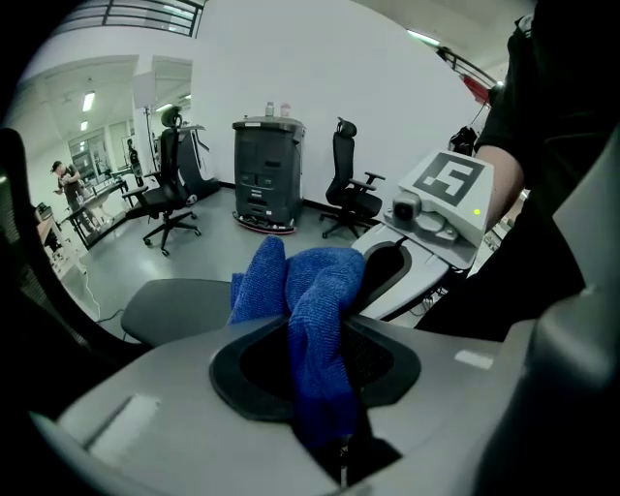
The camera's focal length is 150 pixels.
Q: At what distance from the camera does point (x=420, y=296) appear?
A: ~0.3 feet
Q: Along the optical axis, what's the offset from point (x=232, y=259) to point (x=222, y=168)?
A: ~2.5 feet
Q: Can you measure point (x=240, y=130) to the cloth at (x=312, y=295)?
A: ~4.6 feet
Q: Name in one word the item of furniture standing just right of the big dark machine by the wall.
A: Chair
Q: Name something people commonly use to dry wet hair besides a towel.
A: A hair dryer
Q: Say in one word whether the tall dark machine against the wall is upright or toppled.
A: Upright
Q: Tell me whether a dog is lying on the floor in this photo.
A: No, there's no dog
Q: distance camera point (x=346, y=141)
A: ~4.1 feet
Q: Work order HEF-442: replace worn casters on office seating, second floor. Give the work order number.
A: HEF-442
